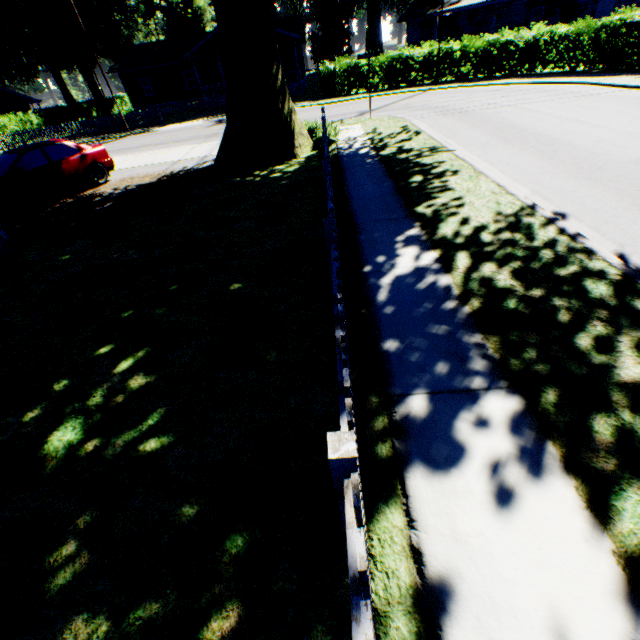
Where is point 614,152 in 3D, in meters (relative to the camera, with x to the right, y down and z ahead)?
(6.86, -3.90, 7.46)

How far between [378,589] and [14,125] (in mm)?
48273

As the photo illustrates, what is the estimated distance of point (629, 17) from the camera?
50.3 ft

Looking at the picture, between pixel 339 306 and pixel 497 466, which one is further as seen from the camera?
pixel 497 466

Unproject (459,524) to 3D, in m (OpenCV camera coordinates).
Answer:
(0.93, 1.36, 2.12)

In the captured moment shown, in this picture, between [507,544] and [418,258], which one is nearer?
[507,544]

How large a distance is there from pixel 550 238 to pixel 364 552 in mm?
5275

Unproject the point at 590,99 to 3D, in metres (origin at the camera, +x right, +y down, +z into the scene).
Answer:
(10.44, -8.51, 12.35)

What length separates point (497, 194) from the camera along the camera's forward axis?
6.24m

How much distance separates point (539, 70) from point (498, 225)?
22.6 m

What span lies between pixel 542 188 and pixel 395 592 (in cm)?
744

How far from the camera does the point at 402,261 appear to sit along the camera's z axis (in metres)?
4.80

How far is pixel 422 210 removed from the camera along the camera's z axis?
241 inches

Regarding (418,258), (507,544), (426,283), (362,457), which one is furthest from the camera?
(418,258)

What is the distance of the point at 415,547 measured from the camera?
2059mm

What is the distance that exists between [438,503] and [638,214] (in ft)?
19.6

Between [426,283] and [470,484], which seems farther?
[426,283]

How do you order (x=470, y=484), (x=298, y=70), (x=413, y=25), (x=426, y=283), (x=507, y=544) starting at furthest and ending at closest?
(x=413, y=25)
(x=298, y=70)
(x=426, y=283)
(x=470, y=484)
(x=507, y=544)

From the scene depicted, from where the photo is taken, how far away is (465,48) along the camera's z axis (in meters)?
21.4

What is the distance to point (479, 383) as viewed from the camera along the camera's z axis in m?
2.95

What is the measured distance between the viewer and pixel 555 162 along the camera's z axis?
7496 millimetres

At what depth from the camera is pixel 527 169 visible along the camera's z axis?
7402 millimetres

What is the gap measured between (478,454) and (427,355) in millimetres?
1080
